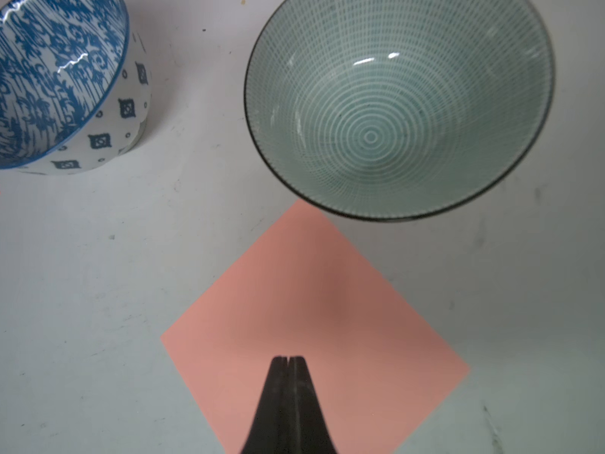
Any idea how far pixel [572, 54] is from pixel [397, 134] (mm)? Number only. 116
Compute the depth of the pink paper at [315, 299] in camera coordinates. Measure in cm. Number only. 14.3
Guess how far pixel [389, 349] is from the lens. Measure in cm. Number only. 13.3
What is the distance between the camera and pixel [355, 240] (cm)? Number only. 14.7
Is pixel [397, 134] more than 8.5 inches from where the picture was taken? No.
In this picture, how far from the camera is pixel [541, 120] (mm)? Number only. 89
